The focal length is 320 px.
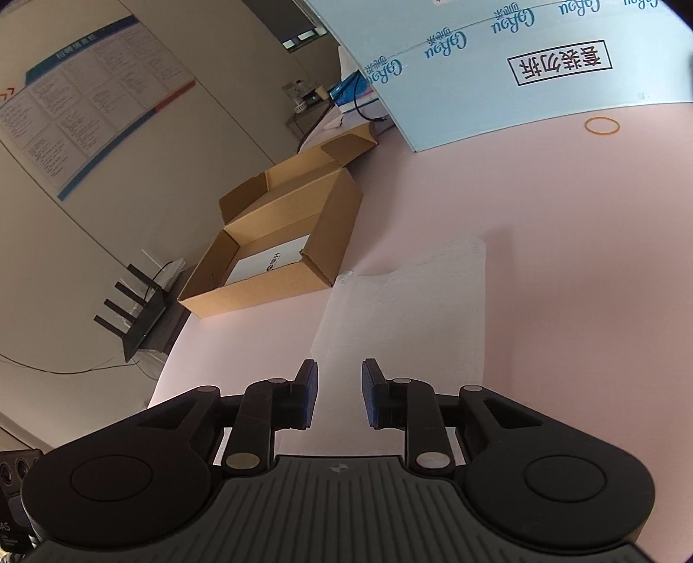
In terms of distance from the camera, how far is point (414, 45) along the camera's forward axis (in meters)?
0.285

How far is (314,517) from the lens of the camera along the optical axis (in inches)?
1.69

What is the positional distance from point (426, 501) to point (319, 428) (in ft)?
0.658

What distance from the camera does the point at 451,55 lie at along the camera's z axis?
0.918ft

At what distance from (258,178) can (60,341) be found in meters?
1.182

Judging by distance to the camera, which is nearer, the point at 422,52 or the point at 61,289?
the point at 422,52

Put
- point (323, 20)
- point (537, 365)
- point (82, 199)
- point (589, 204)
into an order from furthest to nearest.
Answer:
1. point (82, 199)
2. point (323, 20)
3. point (589, 204)
4. point (537, 365)

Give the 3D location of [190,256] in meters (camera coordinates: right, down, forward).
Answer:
(-0.757, -0.175, 1.555)

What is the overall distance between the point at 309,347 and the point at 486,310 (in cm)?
16.2

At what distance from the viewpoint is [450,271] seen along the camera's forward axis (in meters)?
0.253

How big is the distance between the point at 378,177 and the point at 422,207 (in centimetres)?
12.9

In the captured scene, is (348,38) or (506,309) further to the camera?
(348,38)

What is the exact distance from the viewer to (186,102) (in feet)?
5.159

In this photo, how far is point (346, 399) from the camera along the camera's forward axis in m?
0.235

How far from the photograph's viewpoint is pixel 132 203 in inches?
51.92

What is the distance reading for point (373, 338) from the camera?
0.852ft

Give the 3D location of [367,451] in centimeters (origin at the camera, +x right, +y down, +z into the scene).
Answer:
(2.1, 10.8, 19.7)

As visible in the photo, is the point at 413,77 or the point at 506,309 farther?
the point at 413,77

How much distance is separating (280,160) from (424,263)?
213.8 cm

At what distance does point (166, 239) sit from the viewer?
1.455 metres

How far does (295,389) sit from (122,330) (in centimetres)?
139.5

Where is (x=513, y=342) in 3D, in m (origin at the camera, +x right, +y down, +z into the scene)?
(0.114, 0.034, 0.183)

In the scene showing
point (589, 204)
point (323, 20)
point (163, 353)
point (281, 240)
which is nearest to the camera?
point (589, 204)
